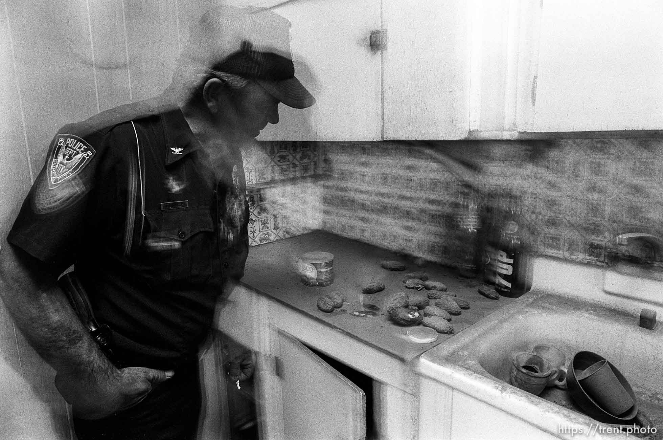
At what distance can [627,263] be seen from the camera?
0.95 m

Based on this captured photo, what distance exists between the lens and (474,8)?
845 millimetres

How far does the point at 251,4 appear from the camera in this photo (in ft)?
2.84

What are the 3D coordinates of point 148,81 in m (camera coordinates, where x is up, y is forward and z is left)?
(0.23, 0.69, 0.31)

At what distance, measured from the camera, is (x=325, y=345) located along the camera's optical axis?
103cm

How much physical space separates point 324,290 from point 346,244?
0.44 meters

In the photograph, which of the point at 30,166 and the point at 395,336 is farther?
the point at 395,336

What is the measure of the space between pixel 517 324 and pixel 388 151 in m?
0.72

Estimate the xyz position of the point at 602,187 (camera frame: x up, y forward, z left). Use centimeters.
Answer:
(8, 97, -63)

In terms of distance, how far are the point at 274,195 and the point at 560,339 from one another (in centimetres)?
104

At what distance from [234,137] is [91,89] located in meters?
0.31

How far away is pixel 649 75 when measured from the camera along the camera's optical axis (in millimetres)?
702

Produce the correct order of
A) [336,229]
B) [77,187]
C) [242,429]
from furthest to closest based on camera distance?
[336,229] → [242,429] → [77,187]

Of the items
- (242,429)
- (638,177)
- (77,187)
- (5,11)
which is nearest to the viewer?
(5,11)

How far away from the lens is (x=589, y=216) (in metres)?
1.00

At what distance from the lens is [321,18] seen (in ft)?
3.66

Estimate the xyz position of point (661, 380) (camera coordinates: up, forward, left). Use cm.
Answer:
(-33, 86, -68)

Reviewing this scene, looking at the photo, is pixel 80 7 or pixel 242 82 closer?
pixel 80 7

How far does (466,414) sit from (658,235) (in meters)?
0.58

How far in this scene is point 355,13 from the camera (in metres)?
1.05

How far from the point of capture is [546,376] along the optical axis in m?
0.79

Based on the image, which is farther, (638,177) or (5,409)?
(638,177)

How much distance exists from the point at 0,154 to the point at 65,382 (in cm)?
40
